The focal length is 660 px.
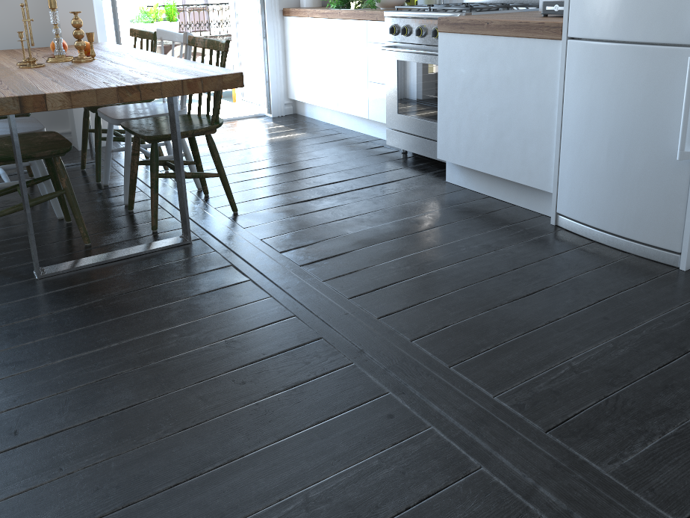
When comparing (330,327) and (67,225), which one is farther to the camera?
(67,225)

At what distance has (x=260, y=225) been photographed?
303 cm

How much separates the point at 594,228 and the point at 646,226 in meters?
0.25

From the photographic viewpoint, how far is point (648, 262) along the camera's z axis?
2.52m

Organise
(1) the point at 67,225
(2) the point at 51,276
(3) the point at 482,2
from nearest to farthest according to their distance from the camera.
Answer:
(2) the point at 51,276
(1) the point at 67,225
(3) the point at 482,2

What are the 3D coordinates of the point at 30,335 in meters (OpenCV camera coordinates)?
(-1.00, 0.24, 2.16)

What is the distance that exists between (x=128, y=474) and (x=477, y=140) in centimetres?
225

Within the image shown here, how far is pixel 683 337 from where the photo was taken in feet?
6.62

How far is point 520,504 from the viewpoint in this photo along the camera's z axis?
144cm

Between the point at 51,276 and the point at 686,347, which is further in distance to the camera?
the point at 51,276

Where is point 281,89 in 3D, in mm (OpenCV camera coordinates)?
(-533, -1406, 5352)

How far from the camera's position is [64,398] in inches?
72.6

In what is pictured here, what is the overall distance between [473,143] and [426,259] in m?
0.89

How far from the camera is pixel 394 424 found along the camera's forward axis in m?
1.69

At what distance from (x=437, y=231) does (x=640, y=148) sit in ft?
2.91

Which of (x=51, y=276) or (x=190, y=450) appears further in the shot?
(x=51, y=276)

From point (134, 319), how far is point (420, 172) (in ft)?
6.63

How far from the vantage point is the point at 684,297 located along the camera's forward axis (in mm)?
2256

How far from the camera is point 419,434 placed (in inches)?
65.2

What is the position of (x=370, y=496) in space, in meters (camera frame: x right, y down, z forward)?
(0.06, 0.50, 1.48)

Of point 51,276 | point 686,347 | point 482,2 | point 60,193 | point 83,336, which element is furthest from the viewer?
point 482,2

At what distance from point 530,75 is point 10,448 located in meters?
2.34

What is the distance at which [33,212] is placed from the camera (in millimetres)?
3292
